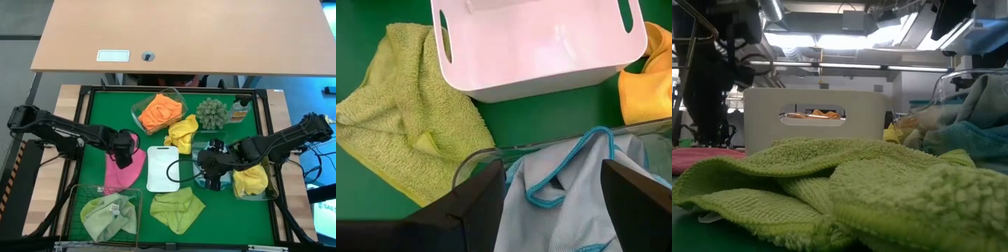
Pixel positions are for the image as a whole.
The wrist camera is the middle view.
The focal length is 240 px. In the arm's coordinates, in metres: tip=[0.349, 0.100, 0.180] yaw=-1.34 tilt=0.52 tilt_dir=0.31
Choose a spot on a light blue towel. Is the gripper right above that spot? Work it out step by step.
Light blue towel: at (549, 215)
Spot straight below the gripper: (550, 174)
Gap right in the image ~ -0.001 m
Gap up in the image ~ -0.034 m
Image right, in the arm's axes = (cos(yaw), sin(yaw)) = (cos(-1.34), sin(-1.34)) = (0.229, -0.973)
Image up, in the arm's axes = (-sin(yaw), cos(yaw)) = (0.973, 0.229)
Move = gap right * image right + gap up * image up = -0.001 * (0.229, -0.973) + (-0.034) * (0.973, 0.229) = (-0.033, -0.007) m
Goal = tip + move = (0.349, 0.100) + (-0.033, -0.007) = (0.316, 0.093) m
Length of the move = sqrt((-0.033)**2 + (-0.007)**2) = 0.034 m
Lined up (within 0.02 m)? 0.034 >= 0.02, so no
